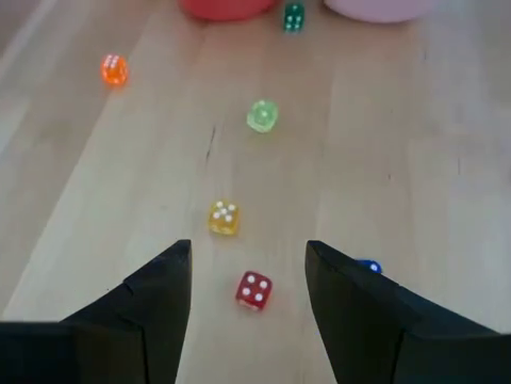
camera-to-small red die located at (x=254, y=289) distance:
16.8 centimeters
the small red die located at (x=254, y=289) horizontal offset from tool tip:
right: 1.0 centimeters
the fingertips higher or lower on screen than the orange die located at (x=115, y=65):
lower
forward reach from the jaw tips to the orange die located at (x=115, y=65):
14.7 centimeters
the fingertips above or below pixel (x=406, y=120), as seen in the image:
below
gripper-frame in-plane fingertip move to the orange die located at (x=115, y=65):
left: 7.6 centimeters and up: 5.9 centimeters
